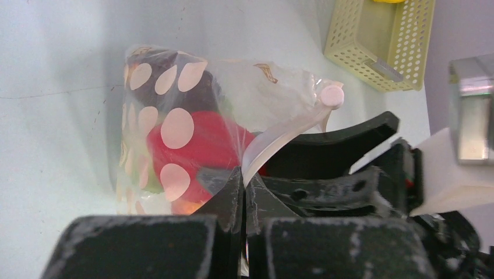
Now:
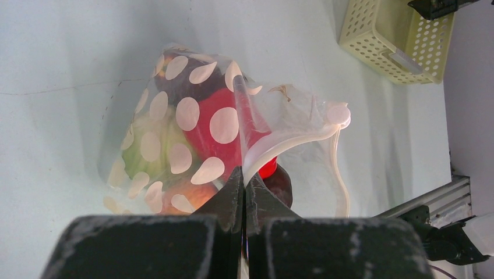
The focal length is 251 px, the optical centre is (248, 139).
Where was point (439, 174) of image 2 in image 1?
hidden
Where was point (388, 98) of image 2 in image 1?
[373, 105]
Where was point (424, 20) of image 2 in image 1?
[404, 31]
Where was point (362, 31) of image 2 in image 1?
[345, 42]
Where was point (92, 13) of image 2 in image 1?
[86, 21]
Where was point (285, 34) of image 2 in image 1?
[272, 43]
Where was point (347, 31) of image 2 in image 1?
[331, 42]
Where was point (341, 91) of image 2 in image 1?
hidden
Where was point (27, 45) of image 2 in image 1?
[21, 51]
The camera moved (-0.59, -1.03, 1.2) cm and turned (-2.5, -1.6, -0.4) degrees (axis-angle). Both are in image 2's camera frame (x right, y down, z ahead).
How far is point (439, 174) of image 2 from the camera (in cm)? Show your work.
In image 1: hidden, so can't triangulate
Depth ≈ 63.1 cm
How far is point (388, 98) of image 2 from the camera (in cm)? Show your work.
In image 1: (373, 105)
Lens distortion: small
Corrected for the turn = (373, 105) rotated by (2.5, 1.6, 0.4) degrees = (383, 94)
Shift in x = 383 - 388 = -5 px, too small to triangulate
Depth ≈ 54.1 cm
